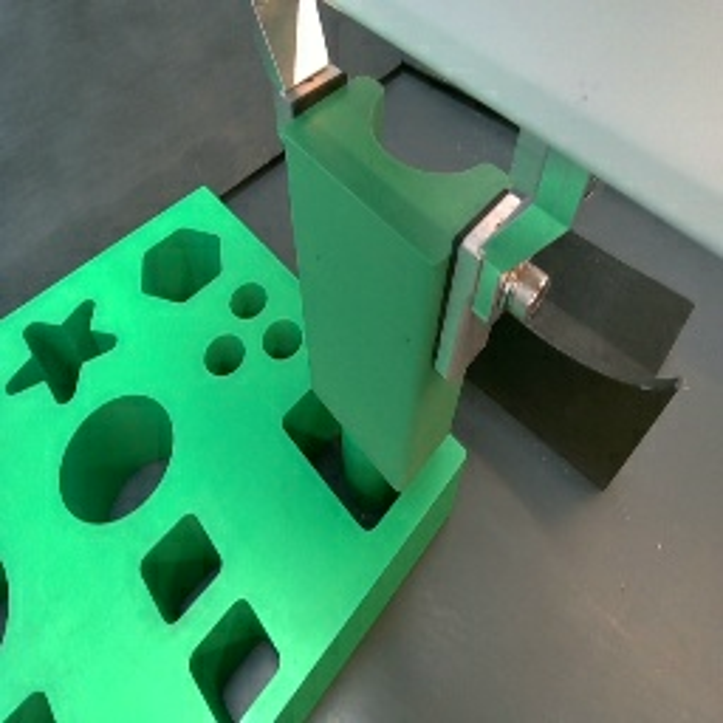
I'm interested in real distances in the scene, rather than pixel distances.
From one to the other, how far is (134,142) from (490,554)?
0.332m

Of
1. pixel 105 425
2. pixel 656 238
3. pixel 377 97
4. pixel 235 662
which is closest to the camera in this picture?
pixel 377 97

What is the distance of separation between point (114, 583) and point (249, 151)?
0.962 ft

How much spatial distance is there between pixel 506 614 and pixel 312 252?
0.560 ft

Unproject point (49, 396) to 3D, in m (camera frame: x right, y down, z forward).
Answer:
(-0.157, 0.012, 0.226)

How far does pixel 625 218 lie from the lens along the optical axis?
1.206ft

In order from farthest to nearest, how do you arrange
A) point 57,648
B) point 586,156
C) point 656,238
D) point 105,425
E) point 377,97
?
point 656,238
point 105,425
point 57,648
point 377,97
point 586,156

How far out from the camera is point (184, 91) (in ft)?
1.170

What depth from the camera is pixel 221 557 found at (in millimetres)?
187

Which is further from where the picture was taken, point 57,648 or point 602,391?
point 602,391

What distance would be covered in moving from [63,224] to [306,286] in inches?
9.87

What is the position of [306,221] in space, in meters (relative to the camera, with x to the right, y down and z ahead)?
(-0.015, -0.034, 0.138)

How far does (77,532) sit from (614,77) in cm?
22.2

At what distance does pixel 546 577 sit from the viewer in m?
0.230

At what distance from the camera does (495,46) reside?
70mm

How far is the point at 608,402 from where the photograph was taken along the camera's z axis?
222mm

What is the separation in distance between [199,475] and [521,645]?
0.167 metres

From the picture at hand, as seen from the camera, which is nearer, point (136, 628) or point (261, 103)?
point (136, 628)

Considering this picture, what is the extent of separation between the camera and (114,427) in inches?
9.20

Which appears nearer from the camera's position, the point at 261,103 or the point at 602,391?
the point at 602,391

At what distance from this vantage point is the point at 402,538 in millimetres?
190

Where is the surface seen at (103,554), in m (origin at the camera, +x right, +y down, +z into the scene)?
(-0.107, 0.061, 0.187)

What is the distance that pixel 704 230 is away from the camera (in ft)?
0.201
